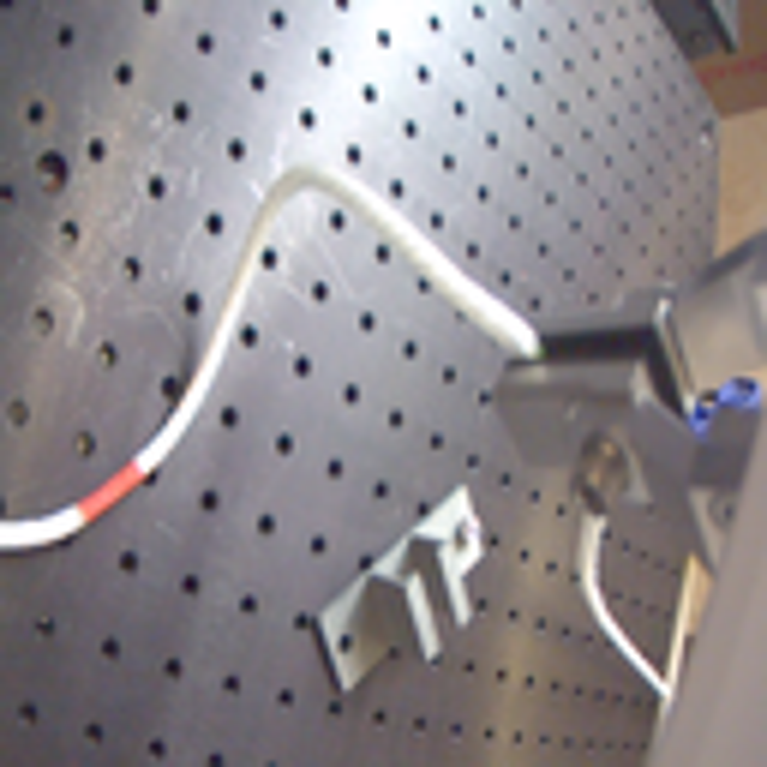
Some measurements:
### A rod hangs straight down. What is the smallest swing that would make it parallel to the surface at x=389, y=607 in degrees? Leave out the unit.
3

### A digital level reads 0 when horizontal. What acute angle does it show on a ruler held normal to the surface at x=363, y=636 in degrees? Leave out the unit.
90

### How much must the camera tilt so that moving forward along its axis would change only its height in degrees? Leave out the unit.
36

